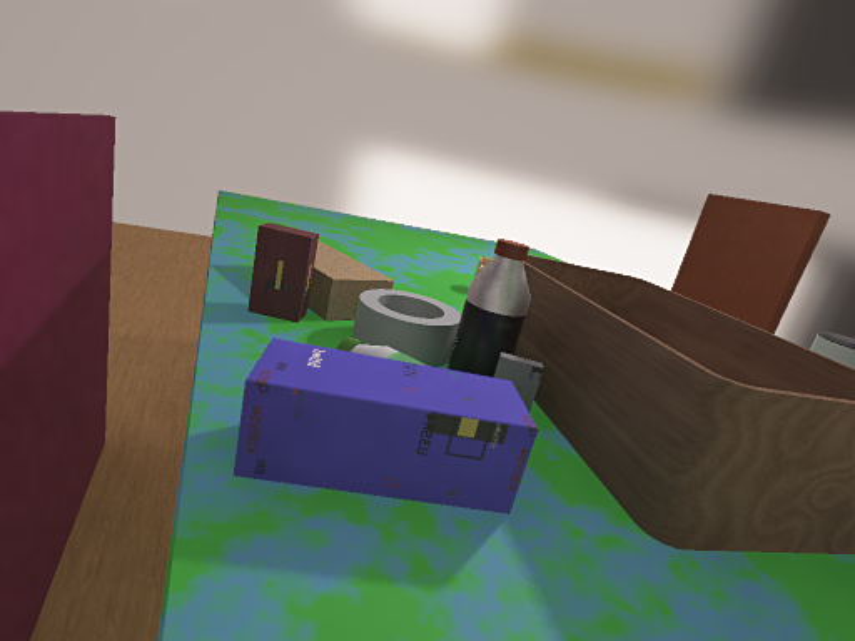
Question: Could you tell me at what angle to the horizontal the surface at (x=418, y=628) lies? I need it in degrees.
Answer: Approximately 0 degrees.

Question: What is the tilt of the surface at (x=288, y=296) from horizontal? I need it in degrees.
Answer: Approximately 90 degrees.

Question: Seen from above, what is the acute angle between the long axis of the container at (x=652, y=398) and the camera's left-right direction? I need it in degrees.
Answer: Approximately 78 degrees.

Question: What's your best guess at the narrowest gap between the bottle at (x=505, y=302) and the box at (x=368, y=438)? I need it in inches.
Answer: Approximately 3.4 inches.

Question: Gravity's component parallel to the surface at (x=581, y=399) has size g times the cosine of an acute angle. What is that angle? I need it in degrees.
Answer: Approximately 0 degrees.

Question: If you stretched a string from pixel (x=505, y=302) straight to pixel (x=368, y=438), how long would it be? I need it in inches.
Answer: Approximately 7.6 inches.

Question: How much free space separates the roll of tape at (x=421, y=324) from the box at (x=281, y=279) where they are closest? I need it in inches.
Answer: Approximately 2.4 inches.

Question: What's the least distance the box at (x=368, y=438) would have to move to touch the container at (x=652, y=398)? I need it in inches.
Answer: Approximately 3.4 inches.

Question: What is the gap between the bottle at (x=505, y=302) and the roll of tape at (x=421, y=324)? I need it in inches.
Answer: Approximately 0.8 inches.

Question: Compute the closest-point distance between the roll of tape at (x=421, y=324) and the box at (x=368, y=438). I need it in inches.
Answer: Approximately 5.5 inches.

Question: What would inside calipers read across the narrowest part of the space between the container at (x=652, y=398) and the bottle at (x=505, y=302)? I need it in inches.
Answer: Approximately 1.4 inches.

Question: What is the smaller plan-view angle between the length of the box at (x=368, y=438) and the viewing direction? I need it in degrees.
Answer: Approximately 81 degrees.

